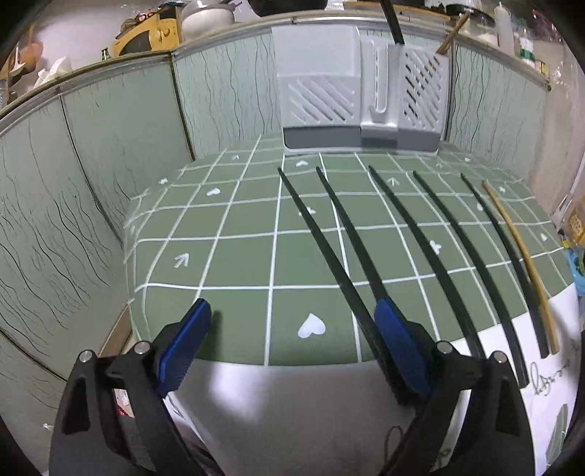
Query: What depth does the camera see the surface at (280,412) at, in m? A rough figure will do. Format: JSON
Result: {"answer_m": 0.08}
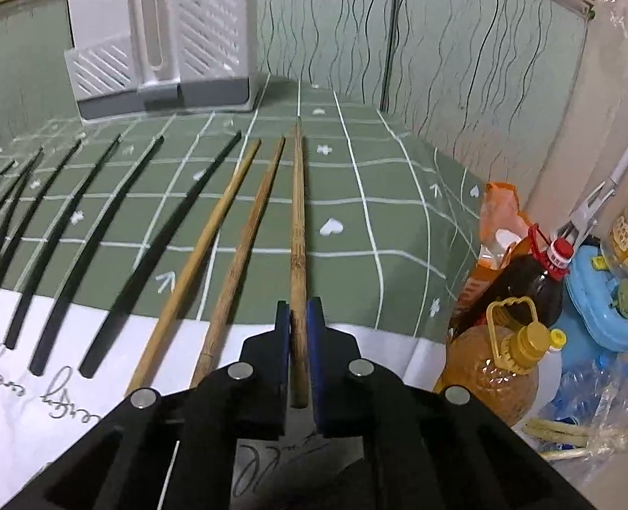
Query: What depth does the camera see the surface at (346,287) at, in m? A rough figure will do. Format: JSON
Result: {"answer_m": 0.17}
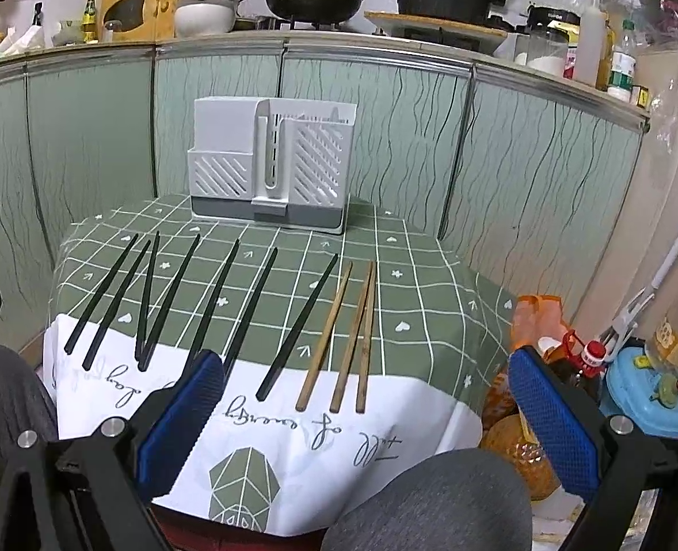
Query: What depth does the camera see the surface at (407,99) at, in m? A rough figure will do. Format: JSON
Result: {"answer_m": 0.71}
